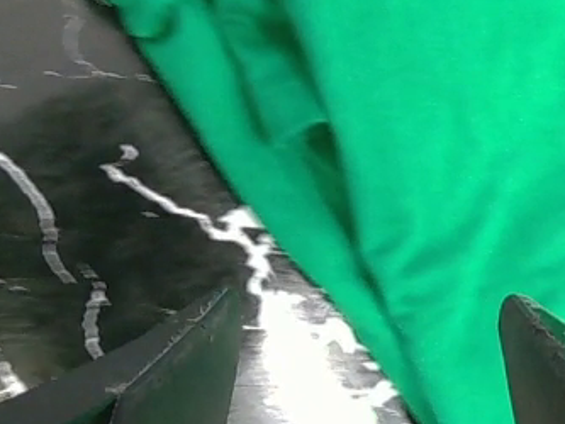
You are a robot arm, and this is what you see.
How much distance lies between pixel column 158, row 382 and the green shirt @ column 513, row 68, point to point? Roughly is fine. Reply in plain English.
distance from pixel column 158, row 382 to the green shirt @ column 513, row 68 is roughly 18 cm
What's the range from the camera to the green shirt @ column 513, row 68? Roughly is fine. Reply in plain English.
The camera depth at the green shirt @ column 513, row 68 is 23 cm.
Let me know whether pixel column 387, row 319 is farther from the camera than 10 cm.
yep
